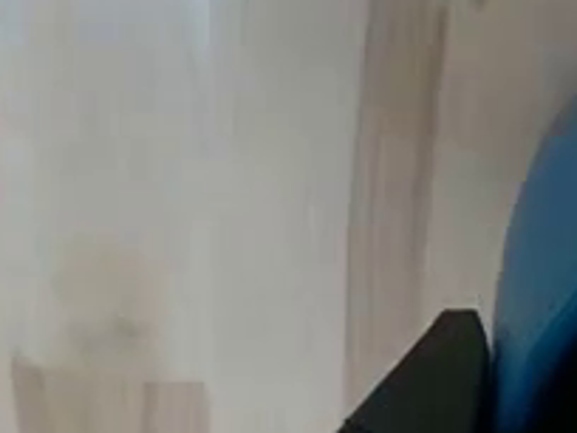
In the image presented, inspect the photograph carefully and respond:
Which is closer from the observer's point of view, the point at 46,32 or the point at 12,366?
the point at 46,32

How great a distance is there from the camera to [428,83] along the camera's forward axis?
170mm

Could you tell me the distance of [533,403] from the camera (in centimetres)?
7.6

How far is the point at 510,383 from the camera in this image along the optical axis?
0.258 feet

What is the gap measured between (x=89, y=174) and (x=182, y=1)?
4.1cm

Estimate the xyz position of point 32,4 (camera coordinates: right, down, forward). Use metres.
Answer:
(-0.048, -0.040, 0.179)

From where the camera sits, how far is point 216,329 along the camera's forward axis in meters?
0.20

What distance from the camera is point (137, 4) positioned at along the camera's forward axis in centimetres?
17.5

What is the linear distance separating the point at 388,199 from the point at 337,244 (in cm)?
1.4

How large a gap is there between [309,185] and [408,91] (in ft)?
0.09

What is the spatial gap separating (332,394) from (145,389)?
1.62 inches

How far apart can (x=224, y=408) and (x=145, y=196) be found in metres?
0.05

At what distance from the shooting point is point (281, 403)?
20.1 centimetres

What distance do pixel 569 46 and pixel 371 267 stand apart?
0.191 ft

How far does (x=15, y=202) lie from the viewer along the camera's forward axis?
0.20m

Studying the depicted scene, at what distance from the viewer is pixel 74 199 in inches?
7.56

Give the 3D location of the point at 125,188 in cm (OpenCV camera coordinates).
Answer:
(-3.2, -0.6, 18.9)

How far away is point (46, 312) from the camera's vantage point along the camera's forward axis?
7.98 inches

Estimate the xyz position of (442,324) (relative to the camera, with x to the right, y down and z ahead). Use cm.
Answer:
(1.7, 1.2, 9.9)
